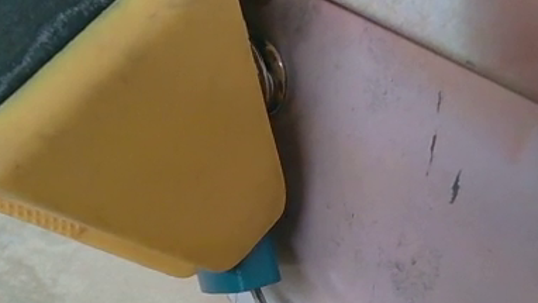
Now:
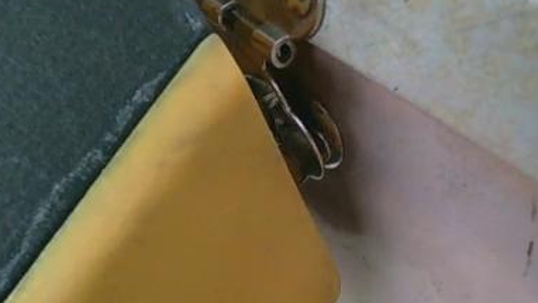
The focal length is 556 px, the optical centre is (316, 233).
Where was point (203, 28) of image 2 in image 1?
moved
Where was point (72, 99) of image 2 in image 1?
moved
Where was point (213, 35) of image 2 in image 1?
moved
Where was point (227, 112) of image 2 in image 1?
moved
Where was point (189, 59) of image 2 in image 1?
moved
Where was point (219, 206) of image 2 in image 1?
moved
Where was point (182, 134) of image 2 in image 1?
moved
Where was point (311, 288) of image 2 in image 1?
moved
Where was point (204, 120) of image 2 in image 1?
moved
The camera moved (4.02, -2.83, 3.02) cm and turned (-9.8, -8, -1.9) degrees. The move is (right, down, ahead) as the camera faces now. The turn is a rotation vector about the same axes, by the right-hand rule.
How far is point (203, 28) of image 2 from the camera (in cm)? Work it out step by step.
Same point in image 1: it moved, so can't triangulate
Depth ~ 4.7 cm
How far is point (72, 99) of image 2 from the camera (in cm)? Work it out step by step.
Same point in image 1: it moved, so can't triangulate
Depth ~ 4.5 cm
